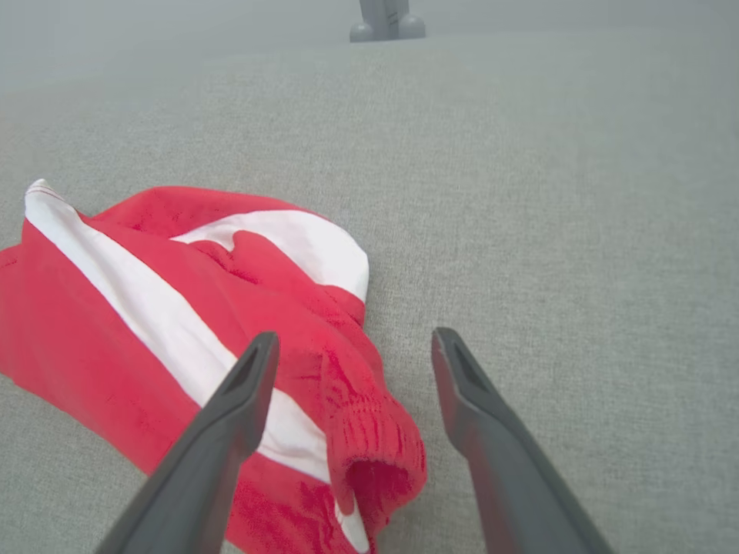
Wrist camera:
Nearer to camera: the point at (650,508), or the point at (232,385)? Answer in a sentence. Looking at the point at (650,508) and the point at (232,385), what sits nearer the lens is the point at (232,385).
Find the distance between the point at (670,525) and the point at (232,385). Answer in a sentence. The direct distance between the point at (670,525) and the point at (232,385) works out to 17 centimeters.
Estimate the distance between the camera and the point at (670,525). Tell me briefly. The scene depth at the point at (670,525) is 14 centimeters.
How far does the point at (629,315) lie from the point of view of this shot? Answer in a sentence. From the look of it, the point at (629,315) is 18 centimeters from the camera.
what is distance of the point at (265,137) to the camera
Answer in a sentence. Seen from the camera, the point at (265,137) lies at a depth of 29 centimeters.
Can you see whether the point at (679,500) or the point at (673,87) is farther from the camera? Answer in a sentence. Looking at the point at (679,500) and the point at (673,87), the one further back is the point at (673,87).
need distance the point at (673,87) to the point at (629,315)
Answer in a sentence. The point at (629,315) lies at a distance from the point at (673,87) of about 17 centimeters.
